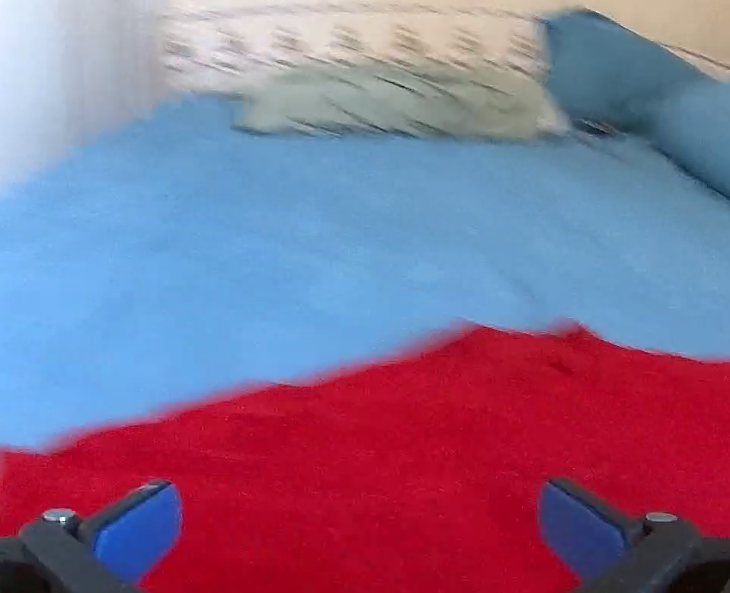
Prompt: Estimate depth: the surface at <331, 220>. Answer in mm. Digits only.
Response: 624

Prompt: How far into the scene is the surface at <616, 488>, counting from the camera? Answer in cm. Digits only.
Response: 25.6

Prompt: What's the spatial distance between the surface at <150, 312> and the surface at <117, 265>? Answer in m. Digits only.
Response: 0.106

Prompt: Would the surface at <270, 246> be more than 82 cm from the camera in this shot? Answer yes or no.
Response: No.

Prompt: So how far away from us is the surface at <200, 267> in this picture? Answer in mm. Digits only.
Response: 500

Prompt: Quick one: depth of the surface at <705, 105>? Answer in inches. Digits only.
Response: 36.6

